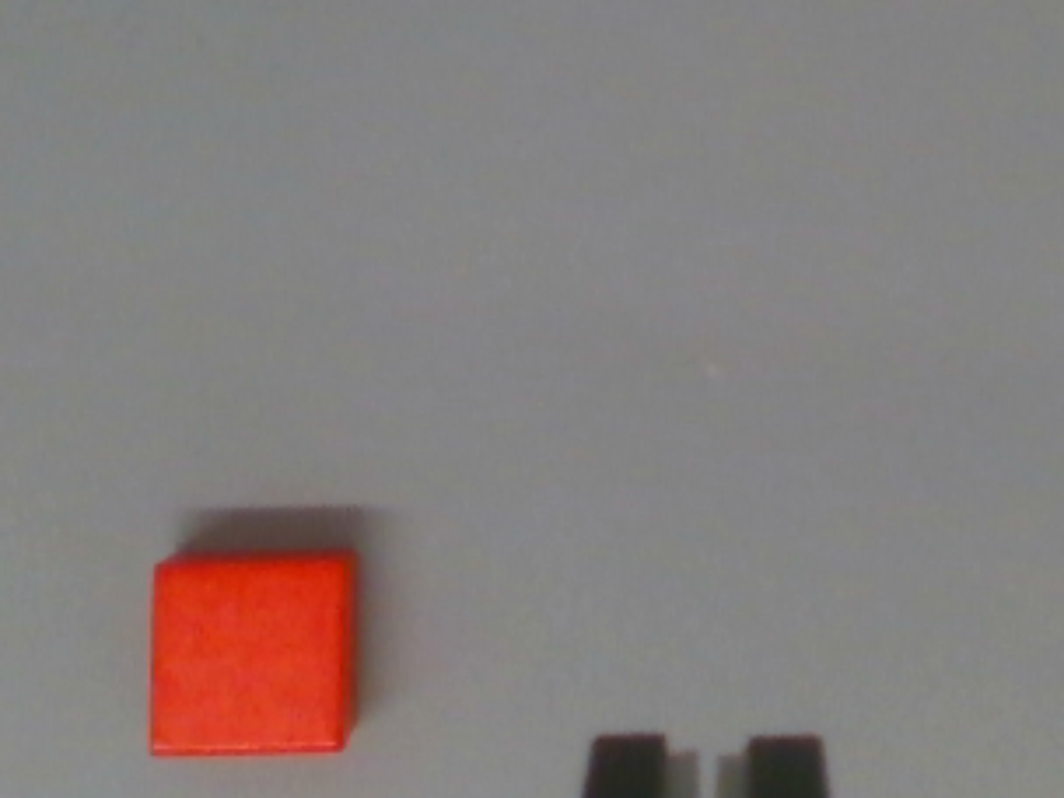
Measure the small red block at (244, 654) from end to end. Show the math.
Physical size ≈ 4.5 cm
Opposite edges: (152, 654), (351, 654)
Size in pixels = 351 − 152 = 199 px
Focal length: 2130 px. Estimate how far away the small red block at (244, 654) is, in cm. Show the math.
Depth = focal length × physical size / size in pixels = 2130 × 4.5 / 199 = 48.2 cm
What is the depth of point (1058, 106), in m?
0.535
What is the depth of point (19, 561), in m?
0.519
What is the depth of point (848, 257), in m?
0.530
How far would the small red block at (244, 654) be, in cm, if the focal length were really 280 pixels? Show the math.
Depth = focal length × physical size / size in pixels = 280 × 4.5 / 199 = 6.3 cm
